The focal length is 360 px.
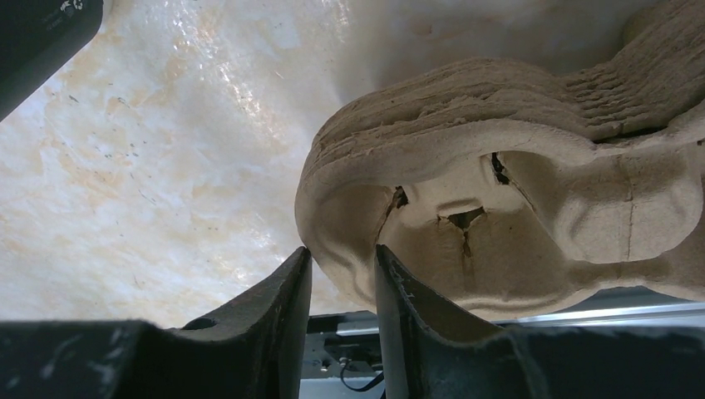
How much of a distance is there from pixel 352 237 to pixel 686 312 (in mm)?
293

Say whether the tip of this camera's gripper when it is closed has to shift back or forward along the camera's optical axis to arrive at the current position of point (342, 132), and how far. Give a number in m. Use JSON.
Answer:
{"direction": "back", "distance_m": 0.033}

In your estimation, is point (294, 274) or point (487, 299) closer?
point (294, 274)

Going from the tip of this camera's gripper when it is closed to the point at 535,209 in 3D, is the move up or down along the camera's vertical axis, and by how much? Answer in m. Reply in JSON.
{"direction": "up", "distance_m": 0.018}

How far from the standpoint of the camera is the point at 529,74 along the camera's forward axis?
10.6cm

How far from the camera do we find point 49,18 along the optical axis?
12.0 cm

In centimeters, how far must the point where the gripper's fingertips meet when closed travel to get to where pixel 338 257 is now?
0.9

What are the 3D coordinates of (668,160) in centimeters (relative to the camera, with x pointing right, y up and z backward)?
(8.3, 1.1, -9.3)

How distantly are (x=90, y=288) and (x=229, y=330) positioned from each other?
412 mm

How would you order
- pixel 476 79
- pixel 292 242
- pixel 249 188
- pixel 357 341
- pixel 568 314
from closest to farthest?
pixel 476 79
pixel 249 188
pixel 292 242
pixel 568 314
pixel 357 341

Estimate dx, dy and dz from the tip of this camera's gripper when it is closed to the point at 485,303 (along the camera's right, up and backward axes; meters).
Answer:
(0.060, -0.023, -0.004)

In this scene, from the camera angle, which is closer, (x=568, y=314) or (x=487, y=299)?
(x=487, y=299)

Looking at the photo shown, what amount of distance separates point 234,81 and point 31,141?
15.7cm

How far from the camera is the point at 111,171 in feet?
0.784

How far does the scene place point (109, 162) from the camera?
0.764 ft

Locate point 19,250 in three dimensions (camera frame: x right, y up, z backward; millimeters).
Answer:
(-315, -46, -336)

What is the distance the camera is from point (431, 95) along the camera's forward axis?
108 mm

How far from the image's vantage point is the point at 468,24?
0.480ft

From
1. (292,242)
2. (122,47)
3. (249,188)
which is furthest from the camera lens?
(292,242)

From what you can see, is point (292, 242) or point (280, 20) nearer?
point (280, 20)

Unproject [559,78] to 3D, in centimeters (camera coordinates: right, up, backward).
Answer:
(6.3, 3.8, -10.9)

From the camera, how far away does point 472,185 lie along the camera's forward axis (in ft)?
0.506

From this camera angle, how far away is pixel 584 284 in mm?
131

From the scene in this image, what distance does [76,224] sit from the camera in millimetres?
291

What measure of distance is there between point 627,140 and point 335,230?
0.302 feet

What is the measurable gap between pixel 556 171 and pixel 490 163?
0.039 m

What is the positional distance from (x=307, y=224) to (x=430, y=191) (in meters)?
0.062
